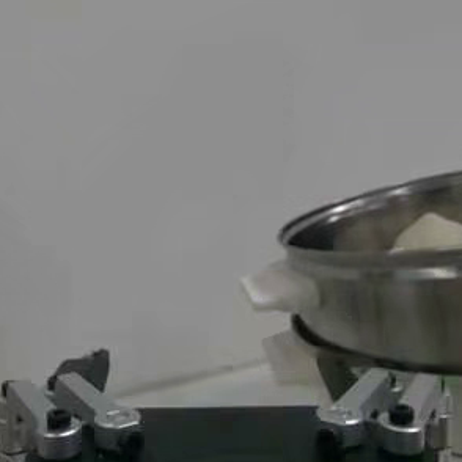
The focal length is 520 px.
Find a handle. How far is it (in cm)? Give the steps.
Pixel: (278, 288)
Endpoints: (250, 300), (311, 279)
Apparent size = √((311 − 250)² + (300 − 279)²) = 65 px
Actual size ≈ 4.4 cm
Depth = focal length × actual size ÷ apparent size = 520 × 4.4 ÷ 65 = 35.2 cm
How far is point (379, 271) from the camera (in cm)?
30.1
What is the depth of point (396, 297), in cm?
29.8
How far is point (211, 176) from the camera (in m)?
0.683
